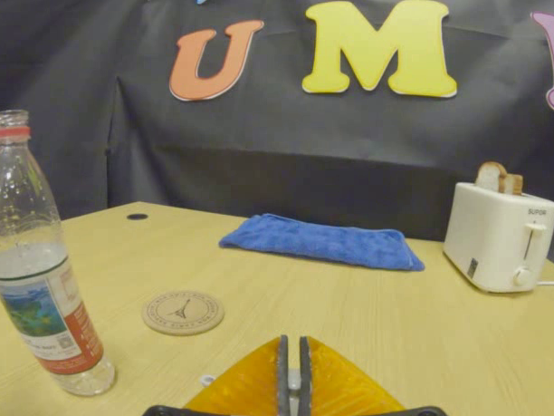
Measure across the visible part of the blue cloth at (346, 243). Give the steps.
Real size ≈ 35.0 cm
Opposite edges: (235, 230), (412, 252)
Size in the image = sqrt((412 - 235)^2 + (252 - 230)^2) = 178 px
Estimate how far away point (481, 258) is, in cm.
37.5
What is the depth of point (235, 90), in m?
0.704
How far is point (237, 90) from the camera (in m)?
0.702
